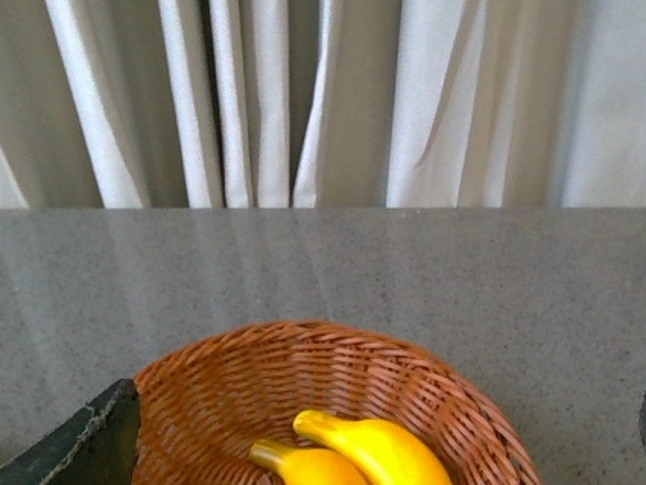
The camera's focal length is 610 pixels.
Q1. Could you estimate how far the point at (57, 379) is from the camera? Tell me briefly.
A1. The camera is separated from the point at (57, 379) by 44.1cm.

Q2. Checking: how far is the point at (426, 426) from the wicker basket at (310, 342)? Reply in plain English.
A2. Straight-line distance, the point at (426, 426) to the wicker basket at (310, 342): 8.4cm.

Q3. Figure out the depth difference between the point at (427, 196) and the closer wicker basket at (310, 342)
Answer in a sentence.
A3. The extra depth of the point at (427, 196) over the wicker basket at (310, 342) is 25.9cm.

